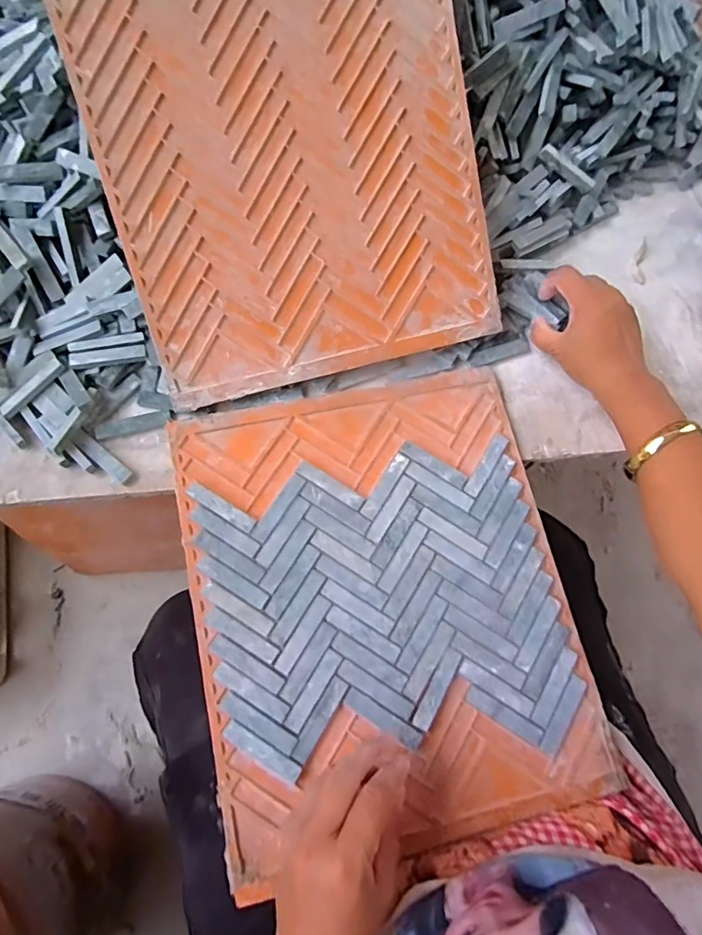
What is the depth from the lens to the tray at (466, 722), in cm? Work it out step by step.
Edge pixels: (306, 399), (429, 849)
Actual size across the line of sight ≈ 37.3 cm
Size in the image = √((429 - 306)² + (849 - 399)²) = 467 px
Focal length ≈ 510 px
Depth = focal length · actual size / size in the image = 510 · 37.3 / 467 = 40.7 cm
